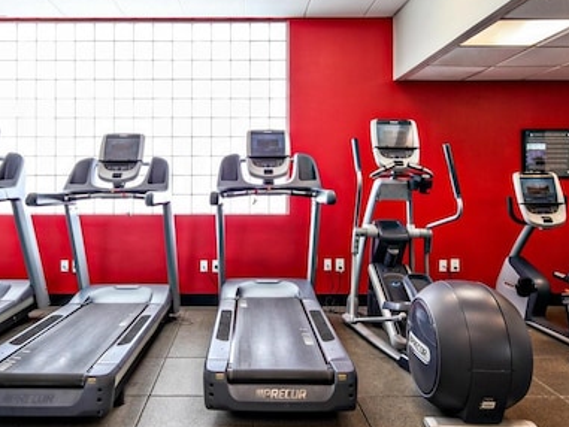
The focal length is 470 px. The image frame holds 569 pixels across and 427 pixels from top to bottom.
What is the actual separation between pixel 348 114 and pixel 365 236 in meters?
1.69

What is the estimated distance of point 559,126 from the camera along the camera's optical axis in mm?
5351

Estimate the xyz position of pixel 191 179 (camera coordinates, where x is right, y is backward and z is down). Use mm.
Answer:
(-1065, -5270, -388)

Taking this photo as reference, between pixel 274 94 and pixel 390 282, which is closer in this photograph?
pixel 390 282

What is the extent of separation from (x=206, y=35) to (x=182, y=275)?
275 centimetres

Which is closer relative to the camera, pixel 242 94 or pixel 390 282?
pixel 390 282

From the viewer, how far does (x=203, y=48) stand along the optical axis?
527 centimetres

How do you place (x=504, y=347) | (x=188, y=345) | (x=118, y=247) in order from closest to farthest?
1. (x=504, y=347)
2. (x=188, y=345)
3. (x=118, y=247)

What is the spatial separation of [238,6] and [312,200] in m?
2.22

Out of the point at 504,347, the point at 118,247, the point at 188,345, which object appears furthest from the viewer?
the point at 118,247

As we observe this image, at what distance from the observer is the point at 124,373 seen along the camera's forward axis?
2873 millimetres

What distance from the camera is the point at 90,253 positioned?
5.11 m

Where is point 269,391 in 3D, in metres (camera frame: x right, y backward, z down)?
(-0.09, -2.60, 0.98)

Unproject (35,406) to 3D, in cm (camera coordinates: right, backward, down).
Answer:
(-133, -246, 103)

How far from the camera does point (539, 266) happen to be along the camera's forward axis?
17.7 feet

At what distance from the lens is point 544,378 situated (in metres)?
3.41

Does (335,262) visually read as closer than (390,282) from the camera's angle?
No

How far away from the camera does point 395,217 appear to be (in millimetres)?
5236

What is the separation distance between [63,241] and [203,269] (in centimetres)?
160

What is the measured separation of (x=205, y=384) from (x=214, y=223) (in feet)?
8.74

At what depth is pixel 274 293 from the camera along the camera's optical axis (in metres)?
4.50

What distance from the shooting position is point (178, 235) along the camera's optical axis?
16.9ft

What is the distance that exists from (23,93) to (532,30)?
17.0 ft
